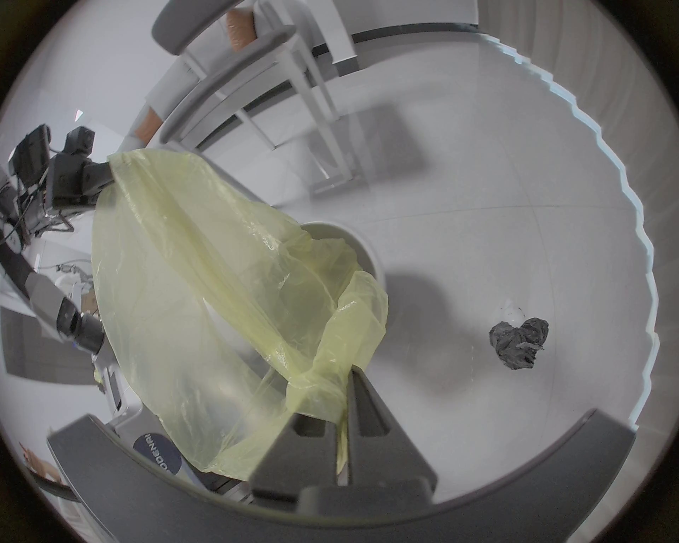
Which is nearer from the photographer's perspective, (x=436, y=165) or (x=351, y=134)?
(x=436, y=165)

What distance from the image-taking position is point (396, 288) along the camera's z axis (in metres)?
0.441

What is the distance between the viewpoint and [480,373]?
32.8 centimetres

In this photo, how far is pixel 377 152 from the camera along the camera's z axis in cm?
54.2

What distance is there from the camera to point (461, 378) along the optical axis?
34.1 cm

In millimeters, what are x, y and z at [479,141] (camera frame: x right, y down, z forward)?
(451, -420, 422)

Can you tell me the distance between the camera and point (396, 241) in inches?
18.22

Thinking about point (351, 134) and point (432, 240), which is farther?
point (351, 134)

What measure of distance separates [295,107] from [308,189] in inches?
26.26

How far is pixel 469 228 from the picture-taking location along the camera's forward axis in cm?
40.0

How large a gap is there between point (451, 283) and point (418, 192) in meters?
0.263

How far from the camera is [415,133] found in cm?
50.7

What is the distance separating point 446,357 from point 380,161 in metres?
0.590

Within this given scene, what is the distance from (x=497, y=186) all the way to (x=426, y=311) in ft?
1.343

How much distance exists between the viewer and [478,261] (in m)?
0.380

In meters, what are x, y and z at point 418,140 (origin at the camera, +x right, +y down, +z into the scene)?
(0.260, -0.434, 0.498)

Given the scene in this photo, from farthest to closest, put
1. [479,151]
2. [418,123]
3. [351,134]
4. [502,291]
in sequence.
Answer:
[351,134] → [418,123] → [479,151] → [502,291]

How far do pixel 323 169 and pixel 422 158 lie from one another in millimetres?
337

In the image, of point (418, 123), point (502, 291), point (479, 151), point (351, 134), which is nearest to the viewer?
point (502, 291)

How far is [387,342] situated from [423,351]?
0.090 meters

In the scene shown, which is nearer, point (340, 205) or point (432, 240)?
point (432, 240)

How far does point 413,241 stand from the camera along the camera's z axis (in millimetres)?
448

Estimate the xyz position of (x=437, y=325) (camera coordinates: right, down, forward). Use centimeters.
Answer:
(23.0, 12.5, 38.8)
